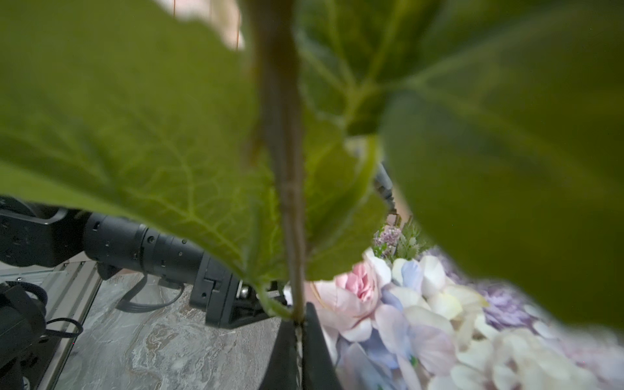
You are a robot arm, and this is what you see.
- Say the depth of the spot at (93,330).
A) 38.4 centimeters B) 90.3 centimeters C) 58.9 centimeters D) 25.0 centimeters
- A
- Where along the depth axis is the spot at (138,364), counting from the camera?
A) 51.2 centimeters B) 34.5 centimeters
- B
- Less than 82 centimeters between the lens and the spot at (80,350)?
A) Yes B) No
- A
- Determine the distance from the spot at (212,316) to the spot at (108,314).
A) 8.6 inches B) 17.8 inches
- B
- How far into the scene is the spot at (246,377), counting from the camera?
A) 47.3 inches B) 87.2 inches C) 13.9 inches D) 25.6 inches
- C
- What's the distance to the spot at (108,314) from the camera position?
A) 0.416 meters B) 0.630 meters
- A
